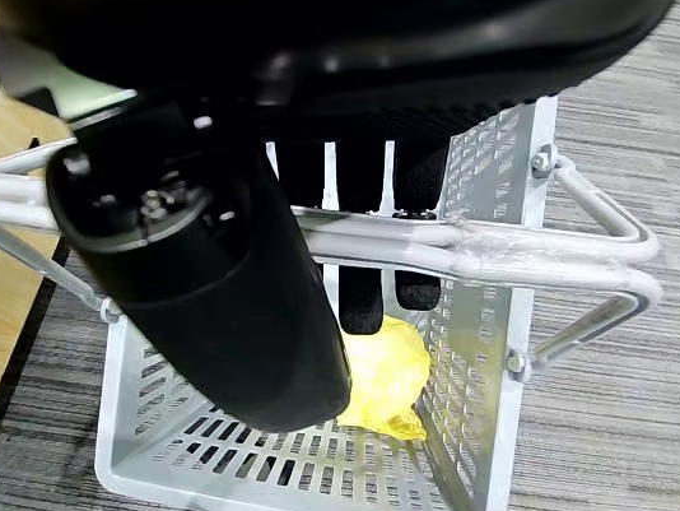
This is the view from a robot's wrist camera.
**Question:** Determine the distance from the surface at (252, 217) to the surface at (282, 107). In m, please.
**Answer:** 0.017m

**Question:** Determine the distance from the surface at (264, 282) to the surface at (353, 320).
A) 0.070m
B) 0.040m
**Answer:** A

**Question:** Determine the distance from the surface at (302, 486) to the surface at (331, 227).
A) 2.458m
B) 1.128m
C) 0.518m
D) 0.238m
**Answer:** D

